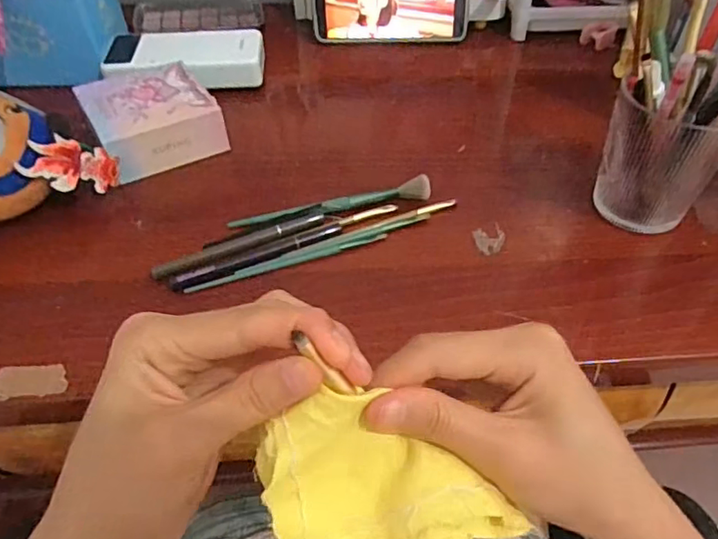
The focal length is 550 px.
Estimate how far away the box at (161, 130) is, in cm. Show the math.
Edges: (96, 137), (215, 98)
Actual span across the line of sight ≈ 10.7 cm
Apparent span = sqrt((215 - 96)^2 + (137 - 98)^2) = 125 px
Distance = focal length * actual span / apparent span = 550 * 10.7 / 125 = 47.1 cm
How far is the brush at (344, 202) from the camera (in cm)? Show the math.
Edges: (229, 222), (431, 190)
Actual span across the line of sight ≈ 15.9 cm
Apparent span = sqrt((431 - 229)^2 + (222 - 190)^2) = 205 px
Distance = focal length * actual span / apparent span = 550 * 15.9 / 205 = 42.7 cm
